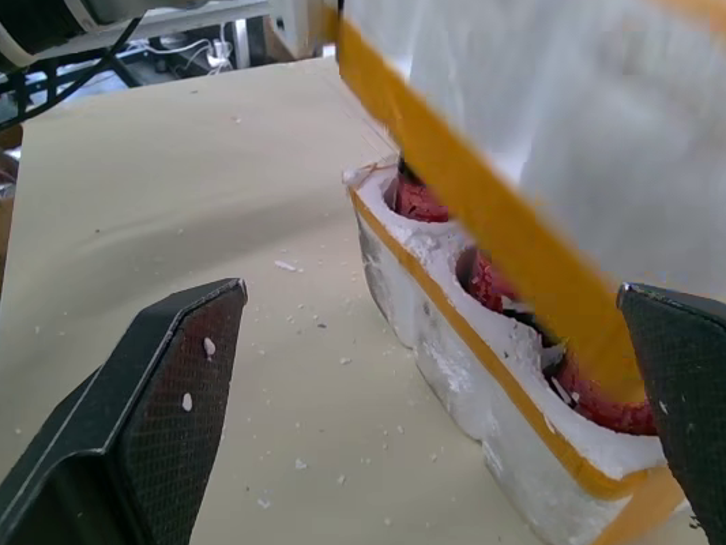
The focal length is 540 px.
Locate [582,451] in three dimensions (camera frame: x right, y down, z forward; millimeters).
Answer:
(86, 71, 212)

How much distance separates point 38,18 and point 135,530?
0.340 metres

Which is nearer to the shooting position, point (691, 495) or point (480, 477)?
point (691, 495)

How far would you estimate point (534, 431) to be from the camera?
235 millimetres

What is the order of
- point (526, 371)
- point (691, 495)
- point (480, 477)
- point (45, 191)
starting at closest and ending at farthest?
1. point (691, 495)
2. point (526, 371)
3. point (480, 477)
4. point (45, 191)

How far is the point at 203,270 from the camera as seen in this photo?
17.58 inches

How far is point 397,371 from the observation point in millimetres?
366

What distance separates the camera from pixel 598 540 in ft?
0.827

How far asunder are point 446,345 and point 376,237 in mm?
82

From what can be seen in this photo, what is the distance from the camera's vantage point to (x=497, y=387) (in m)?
0.256

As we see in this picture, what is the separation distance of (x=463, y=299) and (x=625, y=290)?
0.181 metres

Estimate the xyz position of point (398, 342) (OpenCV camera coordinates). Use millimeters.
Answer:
(25, 50, 384)

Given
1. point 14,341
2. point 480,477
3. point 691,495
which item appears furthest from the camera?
point 14,341

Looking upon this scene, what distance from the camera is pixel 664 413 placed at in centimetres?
8.7

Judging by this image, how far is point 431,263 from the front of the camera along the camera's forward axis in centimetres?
30.2

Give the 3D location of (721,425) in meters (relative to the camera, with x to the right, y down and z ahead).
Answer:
(0.048, 0.021, 0.072)

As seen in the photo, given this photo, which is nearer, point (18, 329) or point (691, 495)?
point (691, 495)

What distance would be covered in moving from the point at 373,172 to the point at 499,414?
0.611 ft

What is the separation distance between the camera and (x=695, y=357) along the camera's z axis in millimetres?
79

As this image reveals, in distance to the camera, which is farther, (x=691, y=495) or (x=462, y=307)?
(x=462, y=307)

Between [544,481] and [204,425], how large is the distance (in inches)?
8.31

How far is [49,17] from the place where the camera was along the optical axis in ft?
0.998

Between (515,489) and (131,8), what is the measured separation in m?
0.345
